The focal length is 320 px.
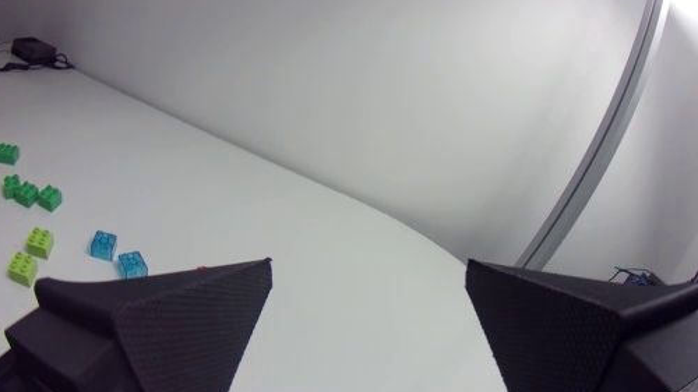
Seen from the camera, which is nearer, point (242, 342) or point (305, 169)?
point (242, 342)

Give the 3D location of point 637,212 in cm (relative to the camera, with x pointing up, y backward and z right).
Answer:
(-7.6, -83.8, 108.9)

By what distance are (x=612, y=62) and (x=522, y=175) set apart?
0.497 m

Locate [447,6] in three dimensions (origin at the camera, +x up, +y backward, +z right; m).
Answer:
(0.478, -0.670, 0.240)

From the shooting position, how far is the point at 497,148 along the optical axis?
0.812 metres

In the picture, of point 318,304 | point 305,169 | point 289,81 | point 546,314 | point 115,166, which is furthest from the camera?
point 305,169

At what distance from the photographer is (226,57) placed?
74.4 centimetres

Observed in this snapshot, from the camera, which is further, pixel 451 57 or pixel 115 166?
pixel 451 57

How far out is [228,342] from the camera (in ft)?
0.280

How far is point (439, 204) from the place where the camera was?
88.5 cm

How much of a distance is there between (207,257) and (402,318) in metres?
0.319

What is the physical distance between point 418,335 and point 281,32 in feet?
2.420

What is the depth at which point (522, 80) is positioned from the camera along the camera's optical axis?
73.1 centimetres

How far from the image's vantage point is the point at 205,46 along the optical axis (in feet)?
2.396

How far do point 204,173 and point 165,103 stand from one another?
0.369 meters

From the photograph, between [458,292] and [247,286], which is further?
[458,292]

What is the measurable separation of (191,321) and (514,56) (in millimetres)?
893

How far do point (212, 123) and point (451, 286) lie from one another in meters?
0.743

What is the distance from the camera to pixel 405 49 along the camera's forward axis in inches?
28.47

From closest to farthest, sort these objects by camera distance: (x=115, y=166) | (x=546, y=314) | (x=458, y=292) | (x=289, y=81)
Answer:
(x=546, y=314) < (x=115, y=166) < (x=458, y=292) < (x=289, y=81)

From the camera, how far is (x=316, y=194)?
2.552ft

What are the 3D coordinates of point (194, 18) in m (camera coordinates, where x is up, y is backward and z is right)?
(0.476, -0.698, -0.432)

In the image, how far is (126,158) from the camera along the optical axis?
1.686 feet
